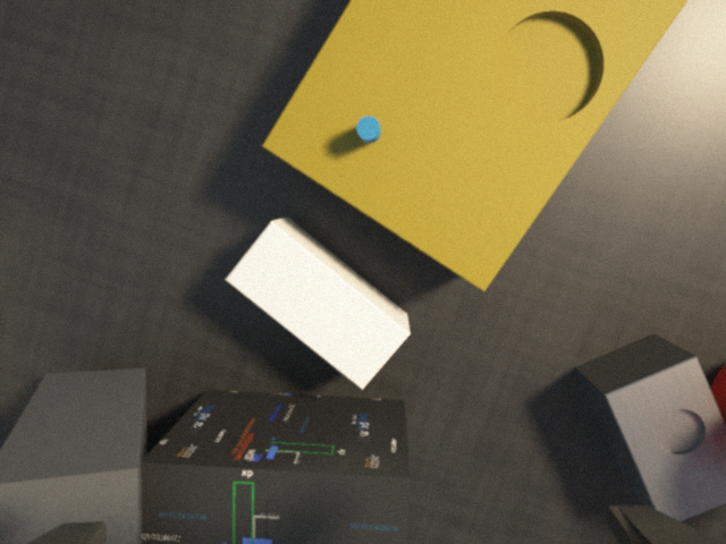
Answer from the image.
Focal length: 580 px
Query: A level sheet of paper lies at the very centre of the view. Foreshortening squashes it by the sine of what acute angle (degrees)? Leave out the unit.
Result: 82
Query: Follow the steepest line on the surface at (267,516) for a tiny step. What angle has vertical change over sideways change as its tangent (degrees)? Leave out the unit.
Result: 0
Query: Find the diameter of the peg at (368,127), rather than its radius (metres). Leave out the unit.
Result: 0.008
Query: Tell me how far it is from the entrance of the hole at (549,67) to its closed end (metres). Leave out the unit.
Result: 0.006
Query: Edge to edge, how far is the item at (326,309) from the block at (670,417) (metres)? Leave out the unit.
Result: 0.085
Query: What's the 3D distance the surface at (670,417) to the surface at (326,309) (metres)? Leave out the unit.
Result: 0.152
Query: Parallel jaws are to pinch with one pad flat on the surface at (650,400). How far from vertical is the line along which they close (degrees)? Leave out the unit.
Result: 0
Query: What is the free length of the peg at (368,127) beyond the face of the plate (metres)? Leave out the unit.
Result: 0.015
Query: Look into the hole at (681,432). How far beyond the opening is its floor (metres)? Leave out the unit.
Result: 0.003
